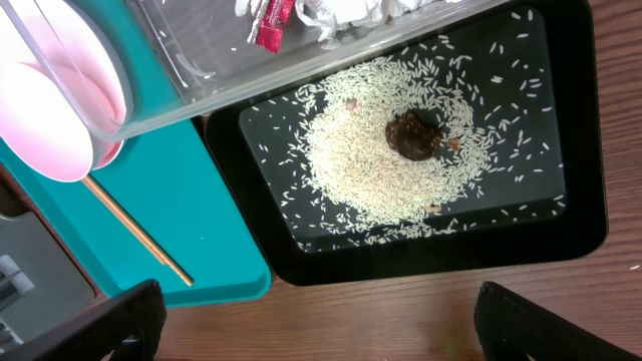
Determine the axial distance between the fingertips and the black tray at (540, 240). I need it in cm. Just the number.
14.5
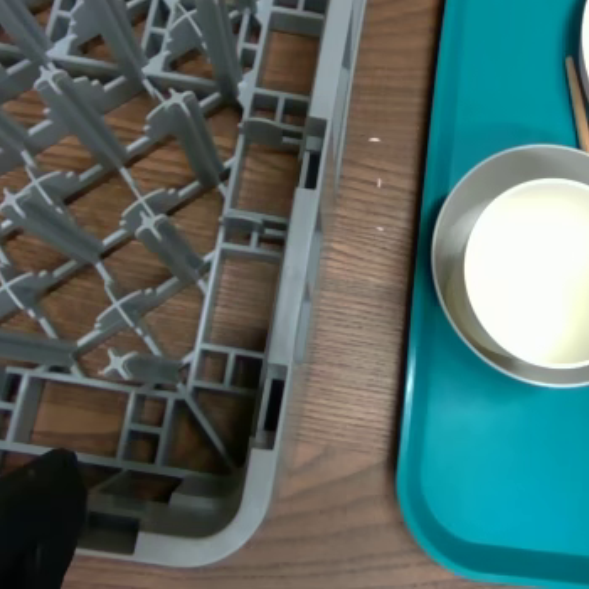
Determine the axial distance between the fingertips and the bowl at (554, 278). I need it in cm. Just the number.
12.8
